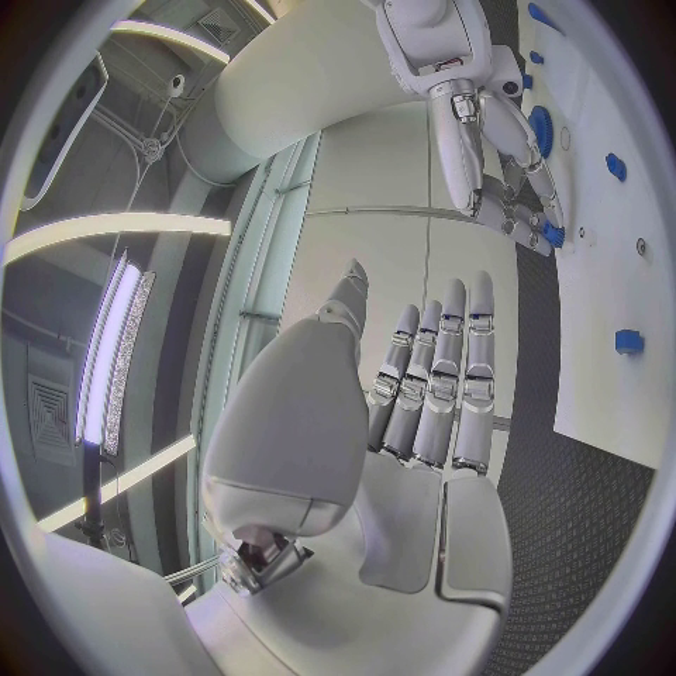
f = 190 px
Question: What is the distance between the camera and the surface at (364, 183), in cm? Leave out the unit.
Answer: 114.5

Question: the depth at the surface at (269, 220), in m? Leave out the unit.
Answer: 2.056

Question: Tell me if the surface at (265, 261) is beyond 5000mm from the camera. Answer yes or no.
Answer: no

